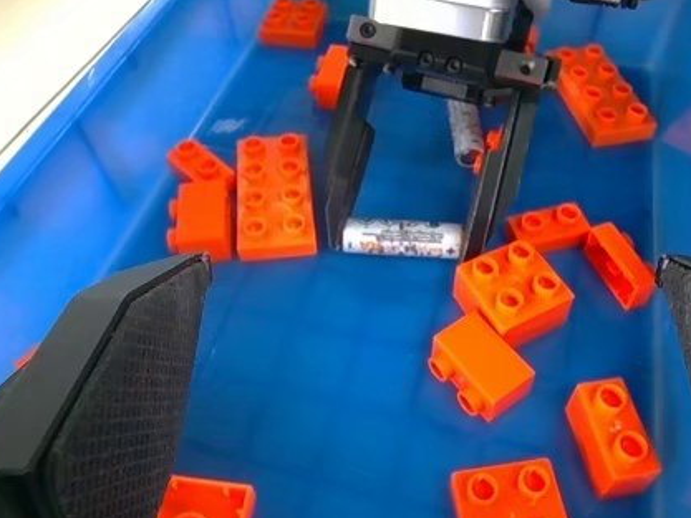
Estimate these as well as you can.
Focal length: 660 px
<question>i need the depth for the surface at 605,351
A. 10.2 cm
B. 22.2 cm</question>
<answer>B.</answer>
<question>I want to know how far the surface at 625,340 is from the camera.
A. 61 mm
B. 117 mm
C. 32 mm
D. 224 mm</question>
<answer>D.</answer>
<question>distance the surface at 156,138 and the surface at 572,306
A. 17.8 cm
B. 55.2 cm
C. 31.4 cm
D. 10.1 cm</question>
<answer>A.</answer>
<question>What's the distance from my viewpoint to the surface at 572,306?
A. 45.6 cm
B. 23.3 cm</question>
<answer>B.</answer>
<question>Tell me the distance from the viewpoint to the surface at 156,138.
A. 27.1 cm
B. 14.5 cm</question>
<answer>A.</answer>
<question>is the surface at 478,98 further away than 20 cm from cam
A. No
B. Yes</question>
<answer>B.</answer>
